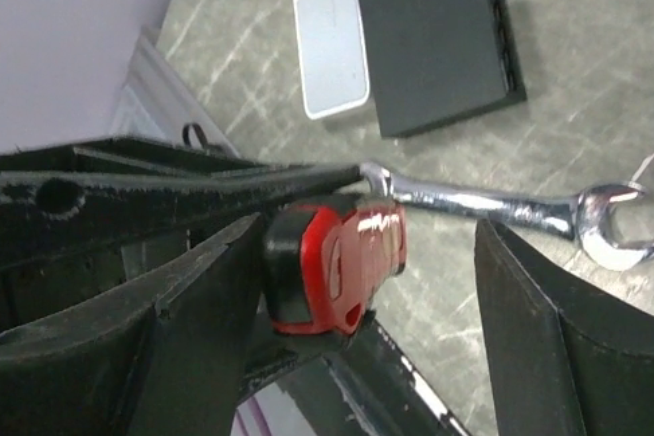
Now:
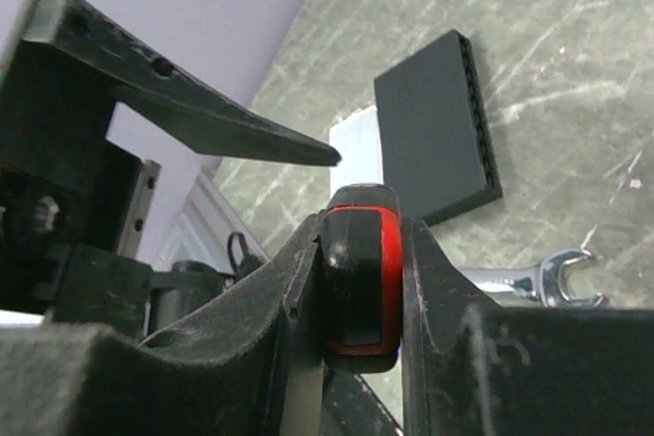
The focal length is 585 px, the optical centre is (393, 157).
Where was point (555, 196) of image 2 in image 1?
[600, 106]
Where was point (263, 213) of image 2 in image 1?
[222, 94]
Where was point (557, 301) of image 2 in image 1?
[600, 244]
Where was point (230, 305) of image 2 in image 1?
on the gripper
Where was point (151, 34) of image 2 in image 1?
out of view
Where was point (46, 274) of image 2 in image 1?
moved
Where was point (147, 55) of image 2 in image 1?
moved
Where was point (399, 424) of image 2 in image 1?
[405, 353]
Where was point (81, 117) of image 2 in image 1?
moved
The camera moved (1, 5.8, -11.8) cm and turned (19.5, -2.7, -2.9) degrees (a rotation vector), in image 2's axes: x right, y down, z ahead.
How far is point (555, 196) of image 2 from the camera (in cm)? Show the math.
In image 1: (600, 106)
Lens distortion: small
Corrected for the turn = (600, 106) rotated by (-19.5, 2.7, 2.9) degrees = (636, 321)
Shift in y = 321 - 196 = 125 px
Pixels from centre = 321 - 157 = 164 px
Depth = (focal length * move down - pixels from centre * move ahead) / shift = (585 * 5.8 - 164 * (-11.8)) / 125 = (3393 - (-1935.2)) / 125 = 5328.2 / 125 = 42.6 cm
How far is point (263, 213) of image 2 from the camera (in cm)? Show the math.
In image 1: (222, 94)
Lens distortion: small
Corrected for the turn = (222, 94) rotated by (-19.5, 2.7, 2.9) degrees = (247, 287)
Shift in y = 287 - 213 = 74 px
Pixels from centre = 287 - 157 = 130 px
Depth = (focal length * move down - pixels from centre * move ahead) / shift = (585 * 5.8 - 130 * (-11.8)) / 74 = (3393 - (-1534)) / 74 = 4927 / 74 = 66.6 cm
